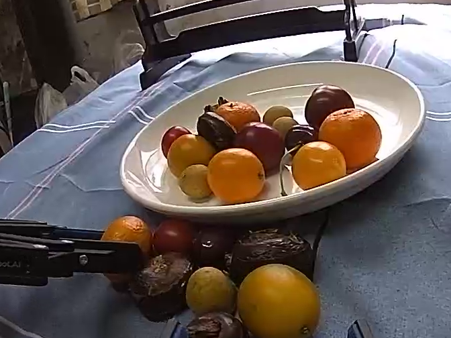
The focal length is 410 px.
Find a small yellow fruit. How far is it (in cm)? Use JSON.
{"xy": [208, 291], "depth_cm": 21.3}
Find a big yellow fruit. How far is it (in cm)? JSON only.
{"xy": [275, 297], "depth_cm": 18.5}
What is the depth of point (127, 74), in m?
0.701
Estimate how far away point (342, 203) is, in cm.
27.1
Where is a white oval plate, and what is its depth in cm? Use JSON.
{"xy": [387, 94], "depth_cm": 34.7}
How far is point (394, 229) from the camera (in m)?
0.240
